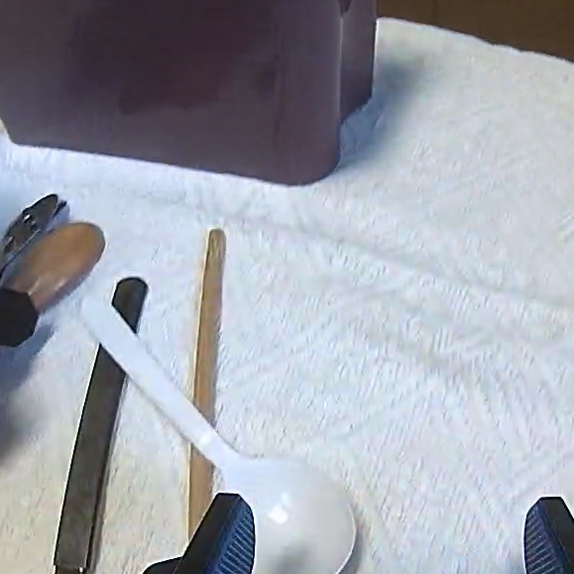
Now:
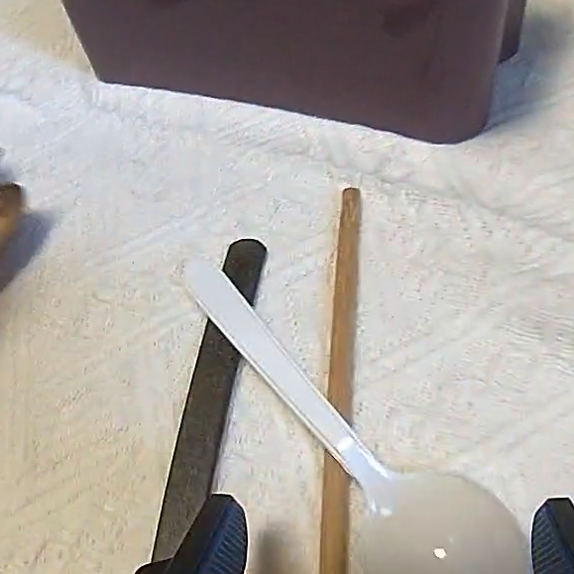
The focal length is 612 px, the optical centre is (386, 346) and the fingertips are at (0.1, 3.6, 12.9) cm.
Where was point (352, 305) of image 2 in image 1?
[215, 328]
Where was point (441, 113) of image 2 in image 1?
[292, 160]
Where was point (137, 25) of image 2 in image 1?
[41, 94]
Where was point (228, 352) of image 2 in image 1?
[115, 371]
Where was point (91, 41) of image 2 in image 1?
[4, 107]
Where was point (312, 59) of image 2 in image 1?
[184, 121]
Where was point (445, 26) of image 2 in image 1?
[290, 86]
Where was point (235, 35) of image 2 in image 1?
[120, 102]
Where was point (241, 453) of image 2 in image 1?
[127, 451]
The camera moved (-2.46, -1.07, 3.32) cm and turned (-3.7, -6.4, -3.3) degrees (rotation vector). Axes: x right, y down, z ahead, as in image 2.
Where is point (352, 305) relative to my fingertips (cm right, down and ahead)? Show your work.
Same point in image 1: (215, 328)
Lens distortion: too large to triangulate
Estimated depth: about 17.3 cm
Right of the camera = (x - centre x) * depth / focal length = (352 - 386) * 17.3 / 612 = -1.0 cm
Down from the camera = (y - centre y) * depth / focal length = (305 - 346) * 17.3 / 612 = -1.2 cm
From the fingertips = (right, down, depth) - fingertips = (-1.0, -1.2, 17.3) - (0.1, 3.6, 12.9) = (-1.1, -4.8, 4.4) cm
Between the fingers? no
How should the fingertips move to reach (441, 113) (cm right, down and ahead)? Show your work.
Same point in image 1: (292, 160)
Lens distortion: too large to triangulate
Estimated depth: about 19.4 cm
Right of the camera: about 1.8 cm
Down from the camera: about -7.8 cm
From the fingertips = (right, down, depth) - fingertips = (1.8, -7.8, 19.4) - (0.1, 3.6, 12.9) = (1.7, -11.4, 6.5) cm
Between the fingers? no
